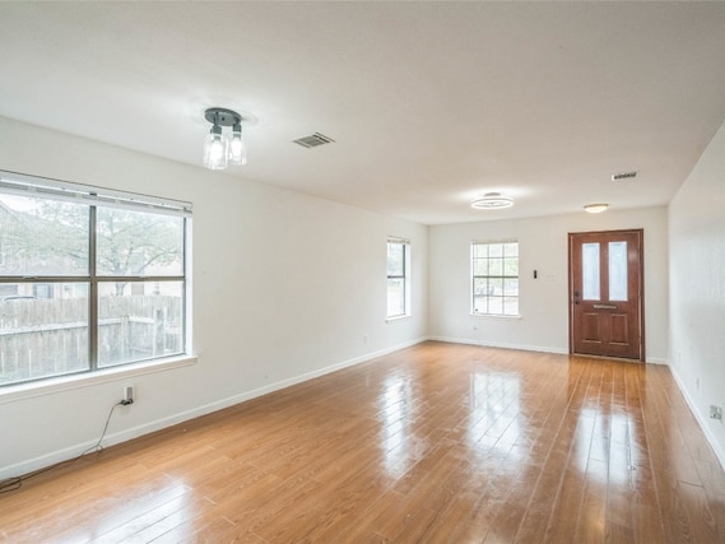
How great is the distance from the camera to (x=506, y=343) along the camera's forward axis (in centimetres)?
711

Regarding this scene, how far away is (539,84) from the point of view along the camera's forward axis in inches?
83.1

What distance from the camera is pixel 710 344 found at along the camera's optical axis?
313cm

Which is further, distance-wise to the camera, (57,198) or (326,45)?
(57,198)

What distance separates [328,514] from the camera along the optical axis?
87.4 inches

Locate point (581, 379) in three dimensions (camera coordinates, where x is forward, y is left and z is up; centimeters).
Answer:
(508, -288, -141)

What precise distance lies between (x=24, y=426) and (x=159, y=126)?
2311mm

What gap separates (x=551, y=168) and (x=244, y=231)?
3208mm

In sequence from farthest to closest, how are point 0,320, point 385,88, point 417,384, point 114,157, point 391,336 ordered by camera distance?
point 391,336 → point 417,384 → point 114,157 → point 0,320 → point 385,88

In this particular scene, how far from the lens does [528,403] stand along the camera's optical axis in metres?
4.11

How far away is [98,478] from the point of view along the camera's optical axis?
2.58m

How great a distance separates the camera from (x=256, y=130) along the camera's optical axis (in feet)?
9.12

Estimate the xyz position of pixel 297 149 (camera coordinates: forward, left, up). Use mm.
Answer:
(3197, 548, 1027)

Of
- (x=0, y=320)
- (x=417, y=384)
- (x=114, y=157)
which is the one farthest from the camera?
(x=417, y=384)

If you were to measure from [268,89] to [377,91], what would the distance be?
0.63m

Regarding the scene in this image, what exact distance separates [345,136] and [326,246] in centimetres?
254

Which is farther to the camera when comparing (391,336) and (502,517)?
(391,336)

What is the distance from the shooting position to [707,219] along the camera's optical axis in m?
3.17

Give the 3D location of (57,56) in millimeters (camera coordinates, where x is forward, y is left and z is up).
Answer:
(1849, 1498, 1058)

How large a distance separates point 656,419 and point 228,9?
4672 mm

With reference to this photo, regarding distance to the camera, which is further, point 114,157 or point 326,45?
point 114,157

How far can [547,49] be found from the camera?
5.84 feet

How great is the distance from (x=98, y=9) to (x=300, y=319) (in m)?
3.77
